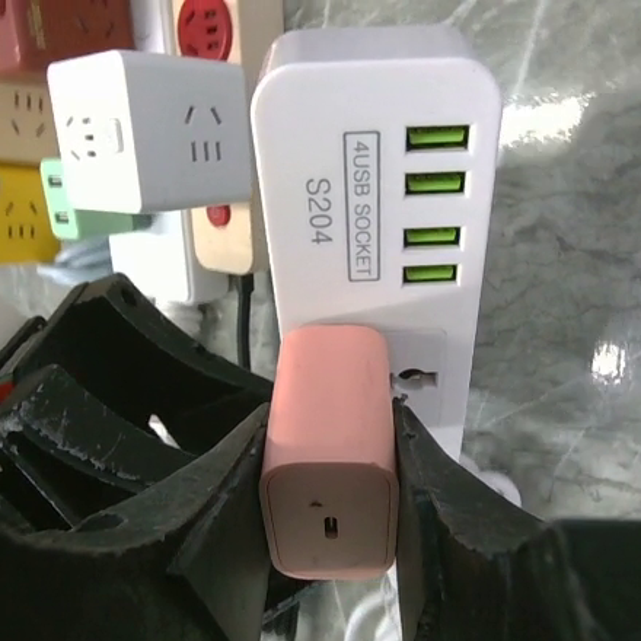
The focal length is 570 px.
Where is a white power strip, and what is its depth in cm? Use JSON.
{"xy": [378, 117], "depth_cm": 11.2}
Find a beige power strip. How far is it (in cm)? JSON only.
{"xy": [235, 32], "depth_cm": 24.9}
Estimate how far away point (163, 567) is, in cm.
6.7
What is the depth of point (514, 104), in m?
0.213
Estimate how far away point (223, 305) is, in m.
0.348
